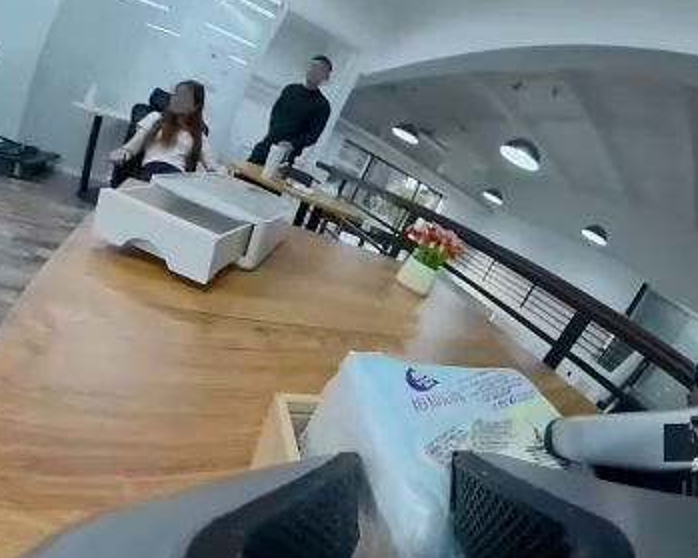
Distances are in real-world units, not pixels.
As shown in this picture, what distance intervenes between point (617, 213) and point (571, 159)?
1496 millimetres

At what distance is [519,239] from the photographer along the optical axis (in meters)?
5.571

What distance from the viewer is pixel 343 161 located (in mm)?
6310

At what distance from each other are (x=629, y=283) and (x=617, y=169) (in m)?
2.218

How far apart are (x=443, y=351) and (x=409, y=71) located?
3004 millimetres

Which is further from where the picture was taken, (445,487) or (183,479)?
(183,479)

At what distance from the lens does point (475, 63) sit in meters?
1.854

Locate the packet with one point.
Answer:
(435,419)

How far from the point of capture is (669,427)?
0.265 ft

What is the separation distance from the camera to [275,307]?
404 mm

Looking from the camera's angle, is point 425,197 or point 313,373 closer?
point 313,373

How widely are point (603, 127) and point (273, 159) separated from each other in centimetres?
427.0

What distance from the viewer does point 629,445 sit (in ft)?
0.297

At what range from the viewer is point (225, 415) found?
0.705 ft

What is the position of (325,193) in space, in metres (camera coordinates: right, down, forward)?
(-0.181, -0.625, 2.188)

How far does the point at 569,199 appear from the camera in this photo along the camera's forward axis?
495.4 cm

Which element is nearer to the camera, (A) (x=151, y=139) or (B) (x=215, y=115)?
(A) (x=151, y=139)

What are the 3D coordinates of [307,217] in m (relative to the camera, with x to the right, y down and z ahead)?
(-0.314, -0.459, 2.248)
